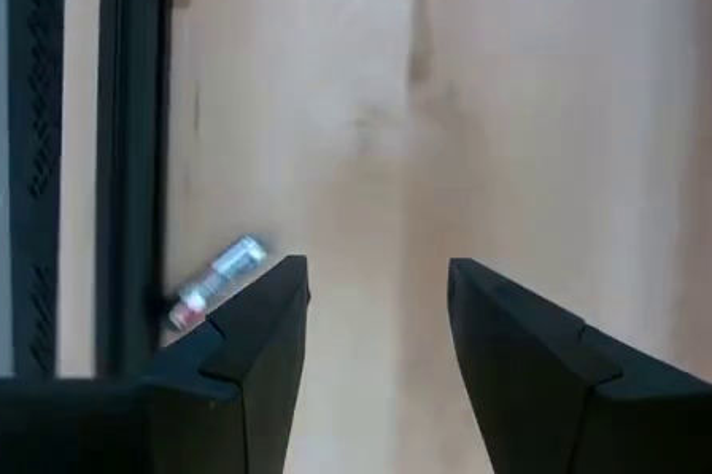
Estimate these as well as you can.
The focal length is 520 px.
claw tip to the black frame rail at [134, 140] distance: 13.1 centimeters
